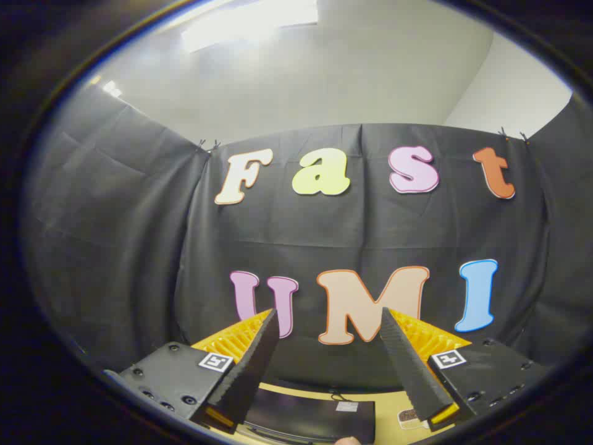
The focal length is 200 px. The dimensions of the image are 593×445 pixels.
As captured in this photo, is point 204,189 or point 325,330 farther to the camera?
point 204,189

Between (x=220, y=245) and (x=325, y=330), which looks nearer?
(x=325, y=330)

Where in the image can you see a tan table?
(386, 410)

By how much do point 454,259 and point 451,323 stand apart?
0.25 metres

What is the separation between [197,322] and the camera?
0.69 metres

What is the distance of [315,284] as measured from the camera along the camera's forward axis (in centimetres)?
61.7

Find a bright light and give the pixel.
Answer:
(254,21)

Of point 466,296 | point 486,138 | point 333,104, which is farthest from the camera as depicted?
point 333,104

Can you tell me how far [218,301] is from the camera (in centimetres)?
71.6

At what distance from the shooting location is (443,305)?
0.46 meters

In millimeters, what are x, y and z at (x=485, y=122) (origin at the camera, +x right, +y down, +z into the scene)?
(1764, -1212, 1069)

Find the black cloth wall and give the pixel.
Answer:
[117, 235]

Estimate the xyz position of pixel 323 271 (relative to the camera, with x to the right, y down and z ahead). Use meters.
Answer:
(0.082, 0.177, 0.625)

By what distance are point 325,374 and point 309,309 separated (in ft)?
0.99

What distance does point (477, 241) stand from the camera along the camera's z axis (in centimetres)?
47.3

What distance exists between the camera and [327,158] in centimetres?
76.6

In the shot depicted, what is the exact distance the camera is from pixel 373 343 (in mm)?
499

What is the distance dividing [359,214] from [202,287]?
2.313 ft

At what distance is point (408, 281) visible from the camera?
52.2cm

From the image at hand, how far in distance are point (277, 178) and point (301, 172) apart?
0.333 feet
